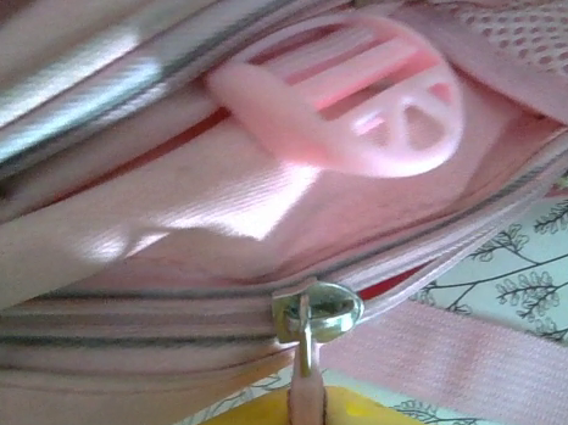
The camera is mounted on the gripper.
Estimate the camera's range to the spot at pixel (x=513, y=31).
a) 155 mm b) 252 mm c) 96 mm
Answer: c
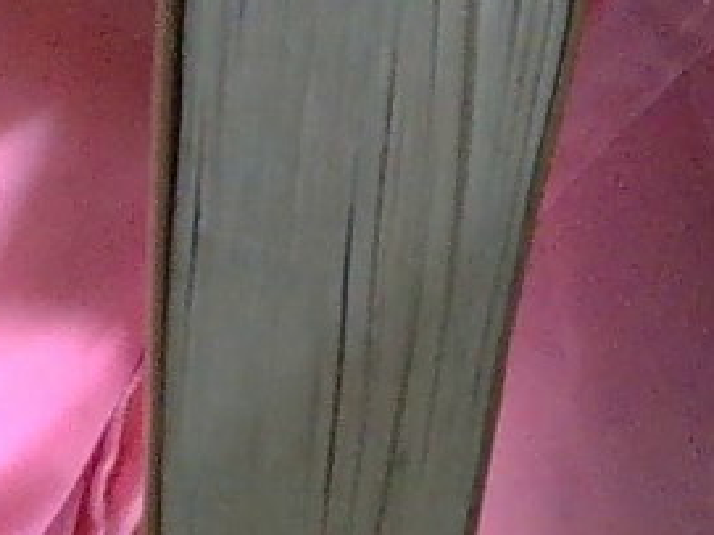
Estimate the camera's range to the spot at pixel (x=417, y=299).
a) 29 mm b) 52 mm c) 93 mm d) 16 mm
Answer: b
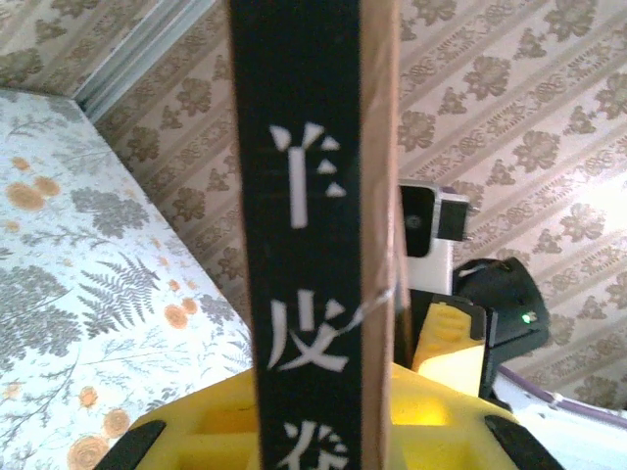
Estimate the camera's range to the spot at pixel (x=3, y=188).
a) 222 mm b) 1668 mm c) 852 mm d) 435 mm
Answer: d
